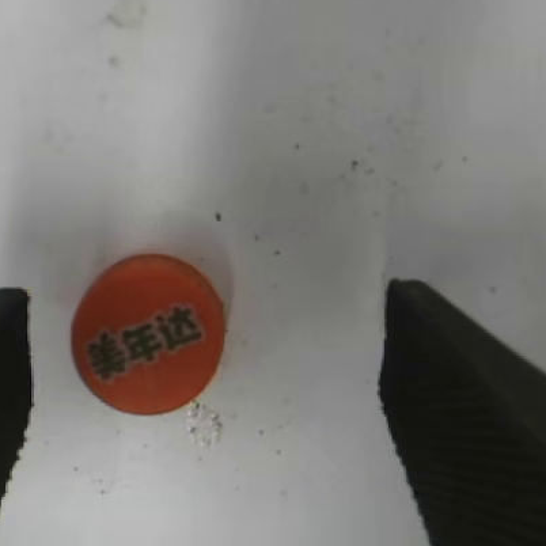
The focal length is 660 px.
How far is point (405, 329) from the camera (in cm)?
10.7
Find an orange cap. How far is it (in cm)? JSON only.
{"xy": [150, 317], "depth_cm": 12.1}
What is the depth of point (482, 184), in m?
0.136
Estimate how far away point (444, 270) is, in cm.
13.8
